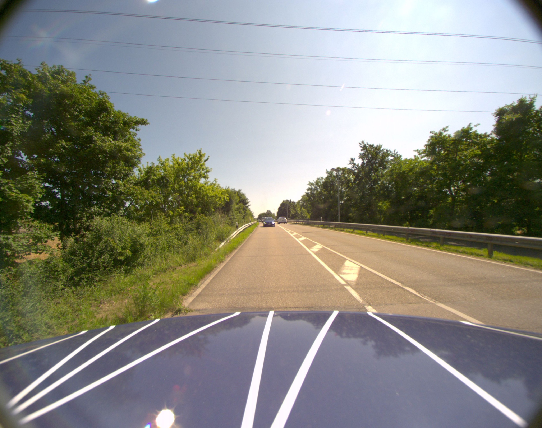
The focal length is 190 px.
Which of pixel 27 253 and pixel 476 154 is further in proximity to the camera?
pixel 476 154

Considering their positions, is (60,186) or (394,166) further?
(394,166)

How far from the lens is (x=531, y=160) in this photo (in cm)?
1077

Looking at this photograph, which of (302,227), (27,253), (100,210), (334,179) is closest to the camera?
(27,253)

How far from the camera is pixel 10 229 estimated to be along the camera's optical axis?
449 cm

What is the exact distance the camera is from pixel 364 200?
2346 centimetres

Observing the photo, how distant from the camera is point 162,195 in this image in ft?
40.1

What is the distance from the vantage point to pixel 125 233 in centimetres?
579

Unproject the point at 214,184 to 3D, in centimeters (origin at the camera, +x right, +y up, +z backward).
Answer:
(-489, 271, -1609)

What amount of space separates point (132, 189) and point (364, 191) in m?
25.3

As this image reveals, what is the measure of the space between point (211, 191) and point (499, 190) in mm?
16489

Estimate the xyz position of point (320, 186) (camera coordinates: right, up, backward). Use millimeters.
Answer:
(9288, 5566, -36445)

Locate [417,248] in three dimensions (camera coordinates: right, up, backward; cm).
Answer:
(666, -148, -873)

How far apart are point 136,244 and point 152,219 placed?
27.8ft

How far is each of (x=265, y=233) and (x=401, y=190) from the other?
43.5 feet

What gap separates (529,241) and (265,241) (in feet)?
43.2

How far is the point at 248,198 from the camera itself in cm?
3423

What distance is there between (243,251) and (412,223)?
54.3 feet

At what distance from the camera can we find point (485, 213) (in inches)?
418

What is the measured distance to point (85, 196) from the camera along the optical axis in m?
8.16

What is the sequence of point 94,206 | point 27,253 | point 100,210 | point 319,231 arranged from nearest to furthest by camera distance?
point 27,253
point 94,206
point 100,210
point 319,231

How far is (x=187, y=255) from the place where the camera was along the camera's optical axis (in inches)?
248
